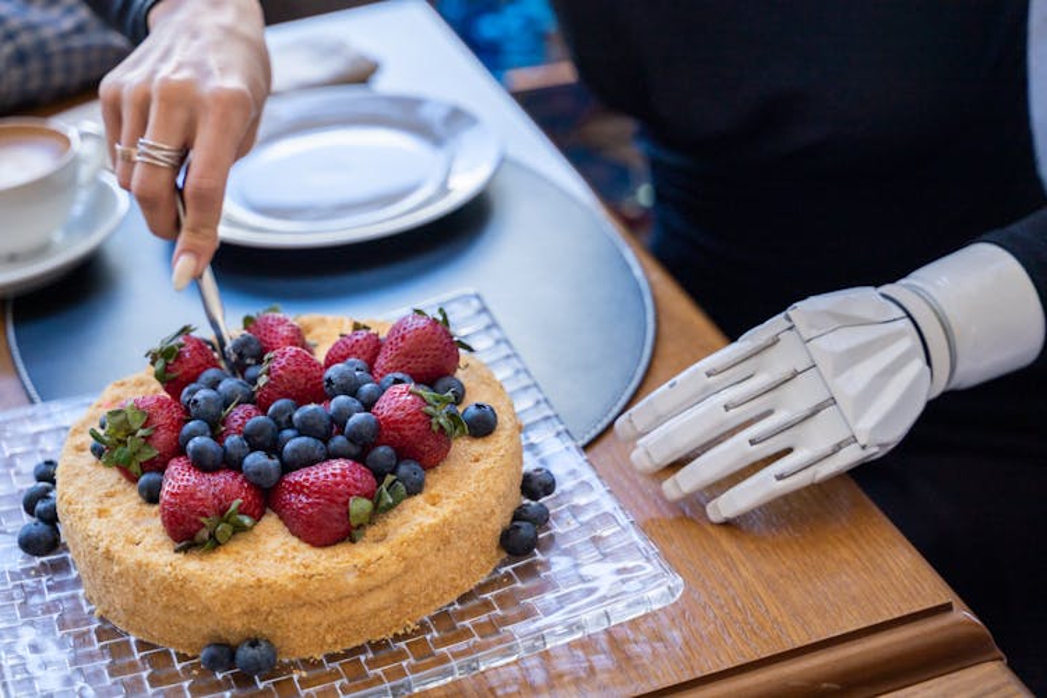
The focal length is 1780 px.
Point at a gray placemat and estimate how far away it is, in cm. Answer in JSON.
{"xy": [459, 250], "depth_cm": 114.7}
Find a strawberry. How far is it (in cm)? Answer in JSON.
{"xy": [321, 500], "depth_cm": 83.6}
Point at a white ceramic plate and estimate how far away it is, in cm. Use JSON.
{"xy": [353, 169], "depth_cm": 122.4}
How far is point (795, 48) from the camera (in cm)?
110.9
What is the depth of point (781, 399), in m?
0.923
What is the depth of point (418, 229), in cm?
117.0
